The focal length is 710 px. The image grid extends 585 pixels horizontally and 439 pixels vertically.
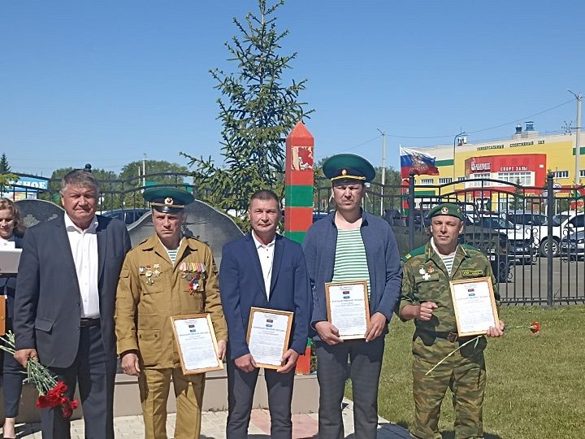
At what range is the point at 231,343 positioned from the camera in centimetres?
441

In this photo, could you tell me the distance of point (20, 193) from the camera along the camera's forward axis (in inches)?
358

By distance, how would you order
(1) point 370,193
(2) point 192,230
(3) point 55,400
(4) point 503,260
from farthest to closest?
1. (4) point 503,260
2. (1) point 370,193
3. (2) point 192,230
4. (3) point 55,400

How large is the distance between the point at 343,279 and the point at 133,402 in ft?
8.71

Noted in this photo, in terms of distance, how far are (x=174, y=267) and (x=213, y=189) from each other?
3768 mm

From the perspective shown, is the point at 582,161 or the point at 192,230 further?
the point at 582,161

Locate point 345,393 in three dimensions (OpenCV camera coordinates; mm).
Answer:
(552, 1801, 7414)

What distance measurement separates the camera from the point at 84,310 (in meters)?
4.30

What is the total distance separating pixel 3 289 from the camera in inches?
208

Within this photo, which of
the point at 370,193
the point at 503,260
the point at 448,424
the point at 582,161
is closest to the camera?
the point at 448,424

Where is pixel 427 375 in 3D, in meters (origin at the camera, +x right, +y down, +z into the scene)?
(0.90, 1.03, 4.73)

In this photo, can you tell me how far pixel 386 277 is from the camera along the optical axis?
183 inches

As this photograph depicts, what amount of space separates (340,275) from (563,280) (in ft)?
49.1

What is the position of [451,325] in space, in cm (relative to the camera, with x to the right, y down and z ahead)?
(104, 70, 468)

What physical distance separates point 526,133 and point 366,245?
3054 inches

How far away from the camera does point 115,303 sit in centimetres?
438

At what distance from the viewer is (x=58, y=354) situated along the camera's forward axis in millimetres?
4238

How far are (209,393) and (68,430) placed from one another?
2.03 metres

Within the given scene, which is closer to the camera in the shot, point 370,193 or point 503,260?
point 370,193

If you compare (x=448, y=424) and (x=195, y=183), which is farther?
(x=195, y=183)

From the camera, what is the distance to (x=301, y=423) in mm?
6160

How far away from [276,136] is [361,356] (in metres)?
3.81

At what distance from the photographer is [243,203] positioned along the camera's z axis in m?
8.06
